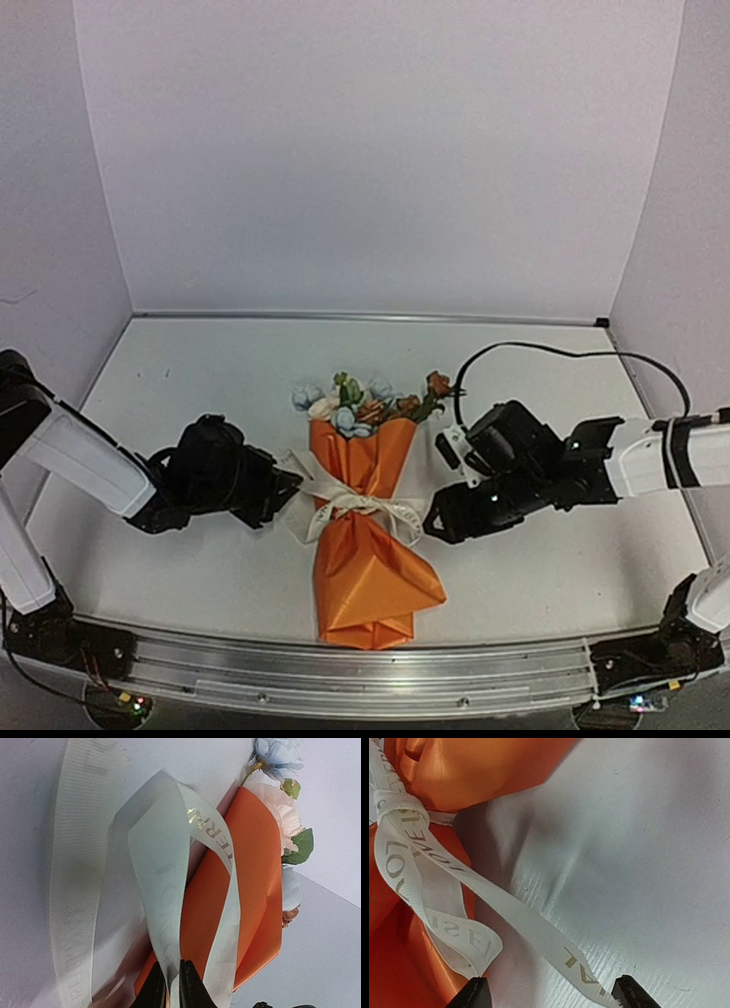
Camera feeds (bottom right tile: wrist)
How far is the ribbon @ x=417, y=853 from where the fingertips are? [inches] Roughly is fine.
Measured from the fingertips, the ribbon @ x=417, y=853 is 3 in away.

